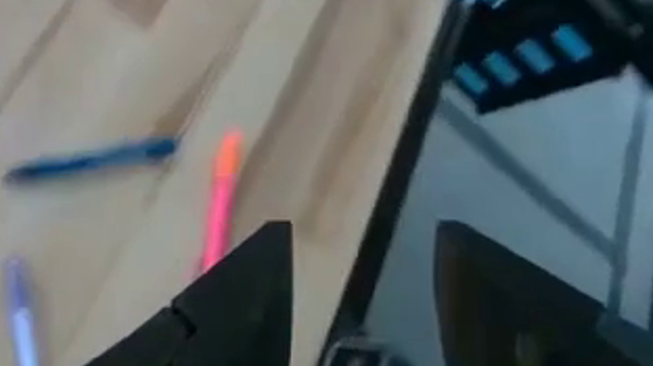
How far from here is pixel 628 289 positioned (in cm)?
200.9

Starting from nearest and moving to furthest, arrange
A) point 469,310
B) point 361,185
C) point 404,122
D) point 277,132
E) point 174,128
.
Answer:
point 469,310 → point 174,128 → point 277,132 → point 361,185 → point 404,122

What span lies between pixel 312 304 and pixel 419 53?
203 millimetres

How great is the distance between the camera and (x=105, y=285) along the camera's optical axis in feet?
1.087

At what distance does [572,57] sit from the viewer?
2.194 ft

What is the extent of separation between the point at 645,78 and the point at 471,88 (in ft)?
0.571

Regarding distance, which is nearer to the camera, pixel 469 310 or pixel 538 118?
pixel 469 310

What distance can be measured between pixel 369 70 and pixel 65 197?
0.221 meters

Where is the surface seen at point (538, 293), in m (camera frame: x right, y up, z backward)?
(0.025, -0.013, -0.080)

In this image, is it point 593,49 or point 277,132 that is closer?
point 277,132

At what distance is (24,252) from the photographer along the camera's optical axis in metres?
0.311

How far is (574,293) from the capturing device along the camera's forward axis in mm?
81

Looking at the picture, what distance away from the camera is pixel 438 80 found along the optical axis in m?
0.497

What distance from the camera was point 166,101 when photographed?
0.366 m

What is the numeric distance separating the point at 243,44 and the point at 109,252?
0.480 ft

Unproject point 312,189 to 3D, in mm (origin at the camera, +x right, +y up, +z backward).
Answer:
(-9, -3, -416)

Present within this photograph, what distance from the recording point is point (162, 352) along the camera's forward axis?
2.54 inches

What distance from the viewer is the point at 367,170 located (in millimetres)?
443

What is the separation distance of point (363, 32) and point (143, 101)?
0.171 metres

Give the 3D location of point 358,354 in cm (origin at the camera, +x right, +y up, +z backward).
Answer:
(1.7, -9.2, -37.5)

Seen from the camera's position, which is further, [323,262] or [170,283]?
[323,262]

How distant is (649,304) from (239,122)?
1.994 metres

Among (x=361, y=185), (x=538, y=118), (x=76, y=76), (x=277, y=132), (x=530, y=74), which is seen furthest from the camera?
(x=538, y=118)
